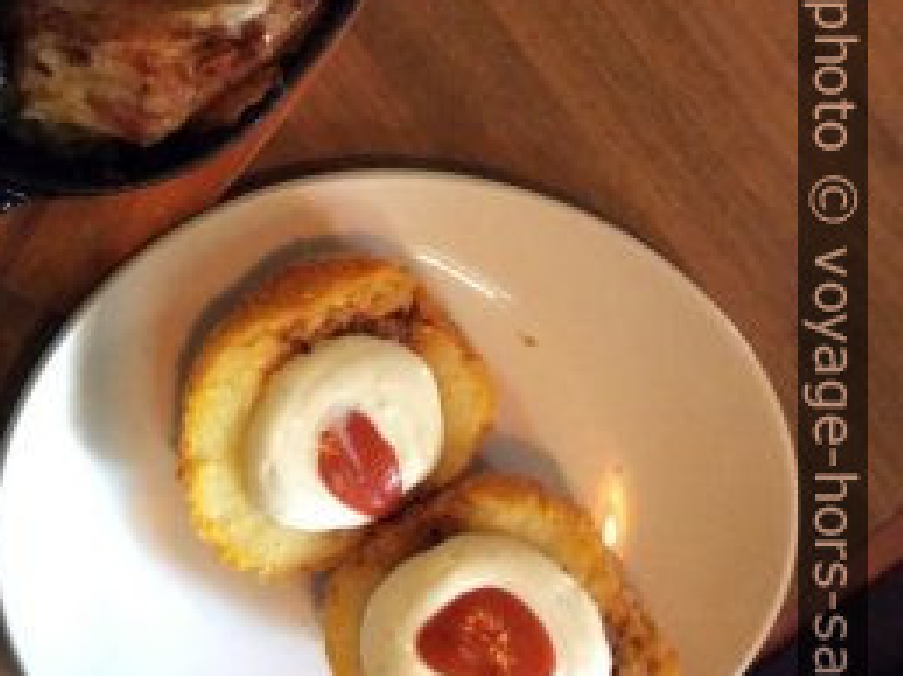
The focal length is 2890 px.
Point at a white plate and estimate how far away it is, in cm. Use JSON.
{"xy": [257, 646], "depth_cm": 80.3}
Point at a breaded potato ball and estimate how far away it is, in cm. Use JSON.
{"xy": [484, 642], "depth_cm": 75.9}
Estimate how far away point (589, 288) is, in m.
0.796
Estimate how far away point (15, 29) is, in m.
0.724
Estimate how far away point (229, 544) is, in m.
0.784
